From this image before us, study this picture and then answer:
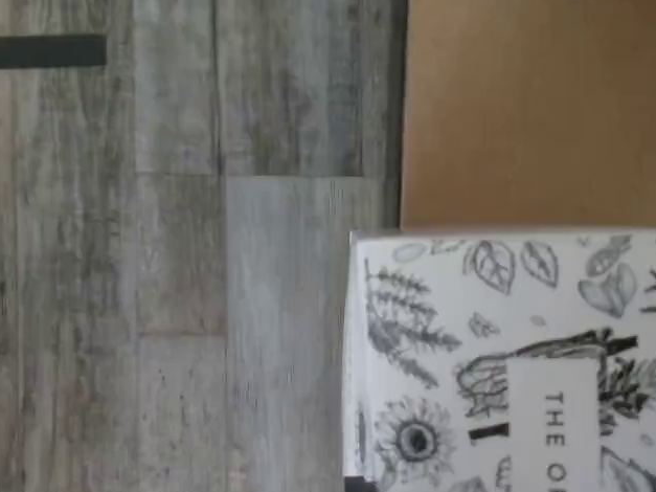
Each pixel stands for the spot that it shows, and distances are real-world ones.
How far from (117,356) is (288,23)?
0.224 meters

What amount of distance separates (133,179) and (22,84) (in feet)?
0.277

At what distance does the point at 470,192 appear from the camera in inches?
12.13

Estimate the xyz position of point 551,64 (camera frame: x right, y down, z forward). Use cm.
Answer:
(10.7, -8.7, 30.4)

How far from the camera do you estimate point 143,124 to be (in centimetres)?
37.9

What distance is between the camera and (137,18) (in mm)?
376

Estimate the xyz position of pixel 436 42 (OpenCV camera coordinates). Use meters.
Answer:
(0.052, -0.097, 0.305)

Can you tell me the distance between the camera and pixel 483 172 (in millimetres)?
307

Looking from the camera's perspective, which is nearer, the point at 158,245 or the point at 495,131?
the point at 495,131

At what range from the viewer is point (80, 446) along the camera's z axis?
388mm

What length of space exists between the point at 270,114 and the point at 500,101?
0.139 m

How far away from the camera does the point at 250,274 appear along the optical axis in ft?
1.262

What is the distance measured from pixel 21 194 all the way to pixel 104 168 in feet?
0.169

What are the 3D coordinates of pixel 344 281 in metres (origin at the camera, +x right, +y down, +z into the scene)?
(0.010, 0.022, 0.386)

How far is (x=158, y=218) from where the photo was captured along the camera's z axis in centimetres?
38.2

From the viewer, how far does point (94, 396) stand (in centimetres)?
38.7

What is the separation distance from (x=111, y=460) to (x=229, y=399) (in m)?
0.081

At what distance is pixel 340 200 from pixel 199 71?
0.113 metres

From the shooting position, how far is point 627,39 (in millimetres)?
304

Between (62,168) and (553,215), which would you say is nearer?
(553,215)

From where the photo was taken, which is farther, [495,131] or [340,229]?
[340,229]
